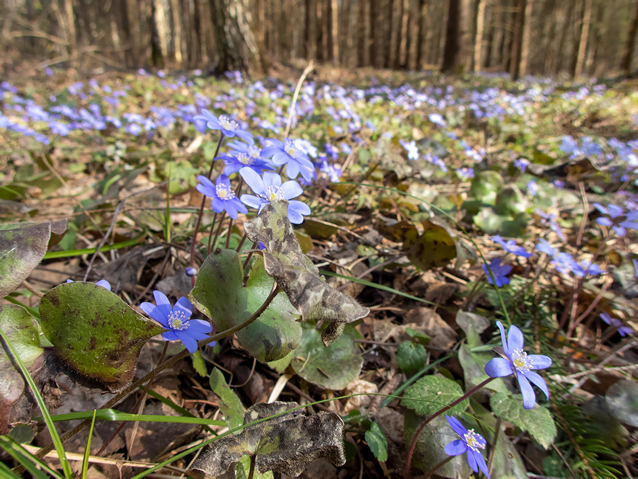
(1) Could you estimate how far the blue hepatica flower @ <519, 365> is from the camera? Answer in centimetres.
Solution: About 14.6 centimeters
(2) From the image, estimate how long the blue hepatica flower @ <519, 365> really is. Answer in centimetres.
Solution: About 3.2 centimeters
